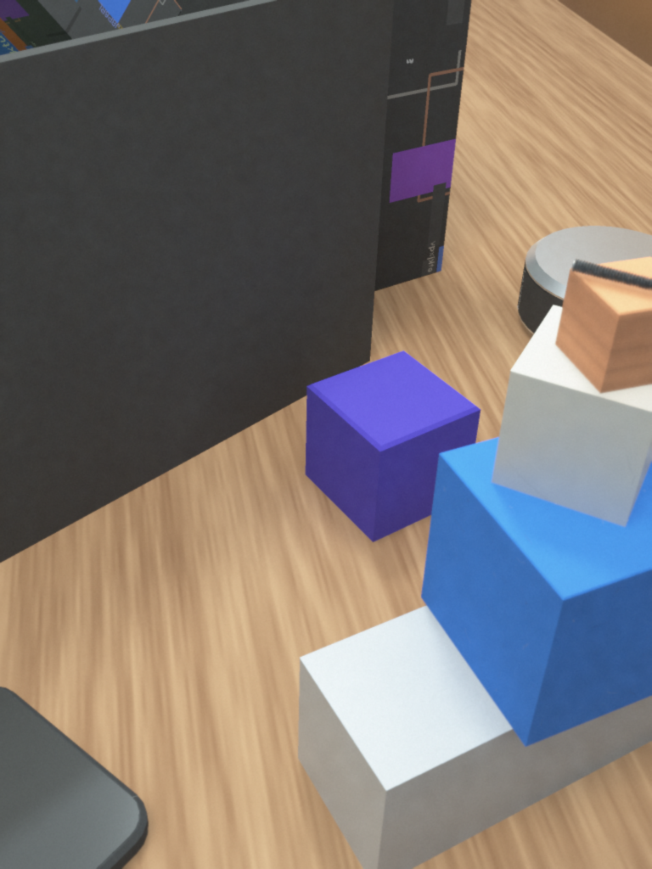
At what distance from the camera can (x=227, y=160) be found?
0.34 metres

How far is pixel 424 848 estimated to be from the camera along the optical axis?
26.4cm

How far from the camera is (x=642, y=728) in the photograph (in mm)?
292

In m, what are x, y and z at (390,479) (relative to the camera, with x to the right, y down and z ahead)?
(0.023, 0.016, 0.350)

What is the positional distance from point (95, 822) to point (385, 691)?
88 millimetres

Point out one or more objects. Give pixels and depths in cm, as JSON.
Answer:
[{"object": "bolt", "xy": [612, 274], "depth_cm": 20.8}]

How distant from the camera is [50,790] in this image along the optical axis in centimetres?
27.4

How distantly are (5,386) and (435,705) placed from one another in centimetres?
17.1

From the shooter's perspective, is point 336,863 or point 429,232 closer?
point 336,863

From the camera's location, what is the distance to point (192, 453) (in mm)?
401

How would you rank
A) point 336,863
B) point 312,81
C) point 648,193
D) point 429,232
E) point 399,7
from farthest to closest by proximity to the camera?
point 648,193 > point 429,232 > point 399,7 > point 312,81 > point 336,863

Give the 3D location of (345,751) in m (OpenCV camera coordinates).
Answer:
(0.005, 0.082, 0.253)

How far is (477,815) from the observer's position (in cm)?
26.9

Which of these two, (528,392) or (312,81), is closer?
(528,392)

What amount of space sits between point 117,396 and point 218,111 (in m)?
0.11

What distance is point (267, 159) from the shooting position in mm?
356

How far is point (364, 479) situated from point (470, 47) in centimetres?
62.2

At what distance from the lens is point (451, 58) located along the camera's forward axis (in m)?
0.46
